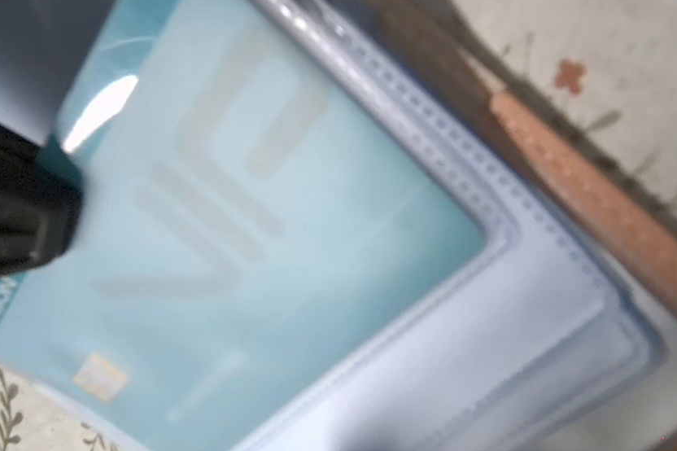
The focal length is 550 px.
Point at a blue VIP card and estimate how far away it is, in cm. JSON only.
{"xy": [266, 236], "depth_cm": 7.9}
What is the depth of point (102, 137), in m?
0.080
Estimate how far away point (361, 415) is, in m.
0.090
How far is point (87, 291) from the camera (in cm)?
9.1
